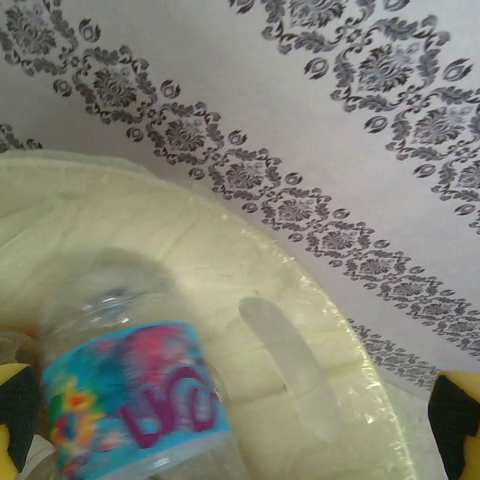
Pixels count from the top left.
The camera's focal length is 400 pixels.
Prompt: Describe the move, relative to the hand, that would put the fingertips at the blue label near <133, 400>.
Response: Left 0.037 meters; down 0.042 meters; forward 0.033 meters.

